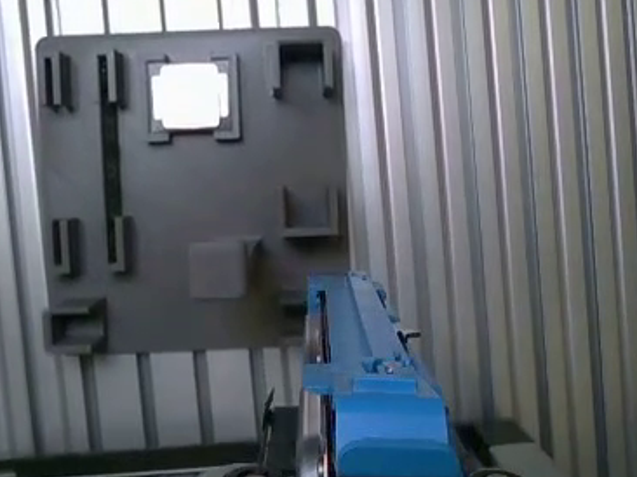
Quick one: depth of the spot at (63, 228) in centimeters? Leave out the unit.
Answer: 44.3
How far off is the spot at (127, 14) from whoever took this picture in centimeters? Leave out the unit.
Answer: 46.2
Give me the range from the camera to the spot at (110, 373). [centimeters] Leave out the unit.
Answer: 47.1
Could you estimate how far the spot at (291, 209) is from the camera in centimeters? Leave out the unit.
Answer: 46.6
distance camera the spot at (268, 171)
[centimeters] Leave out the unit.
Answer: 46.3
